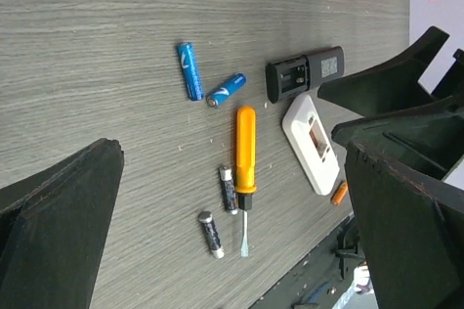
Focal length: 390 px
Operator: Is the orange battery located at (339, 192) leftwards compared to the claw? Yes or no?
Robot: No.
Operator: What distance along the pointing axis separates the jaws from the orange battery located at (339, 192)? Answer in meters.
Robot: Approximately 0.147 meters.
Operator: Please say distance from gripper finger tip until the screwdriver located at (245, 116). Answer in meters.
Robot: Approximately 0.174 meters.
